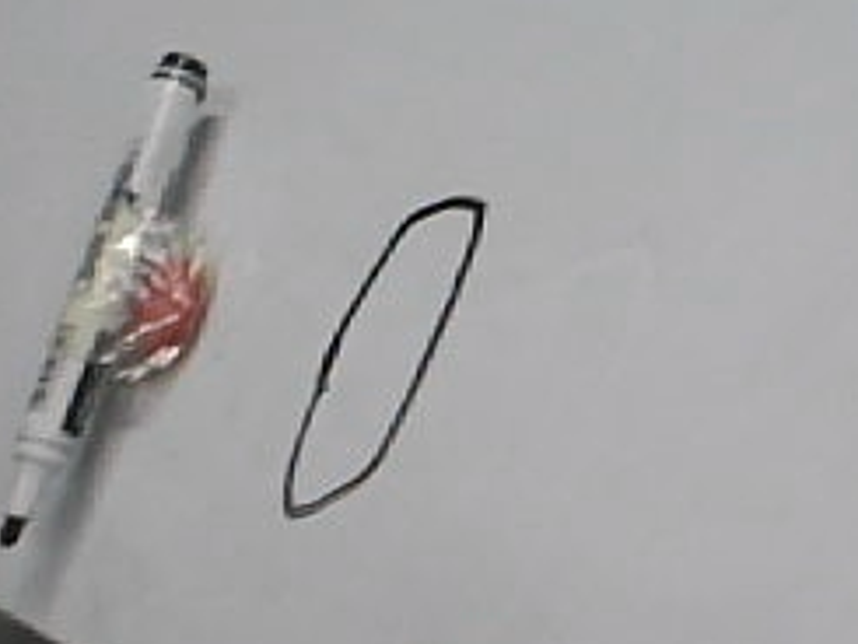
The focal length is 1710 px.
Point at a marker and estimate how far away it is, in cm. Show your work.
Location: (148, 187)
Edges: (8, 545), (195, 62)
Apparent span = sqrt((195 - 8)**2 + (545 - 62)**2) = 518 px
Physical span ~ 13.7 cm
Depth = focal length * physical span / apparent span = 1710 * 13.7 / 518 = 45.2 cm
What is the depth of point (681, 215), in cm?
37.5
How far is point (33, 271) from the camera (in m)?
0.504
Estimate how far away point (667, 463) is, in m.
0.354
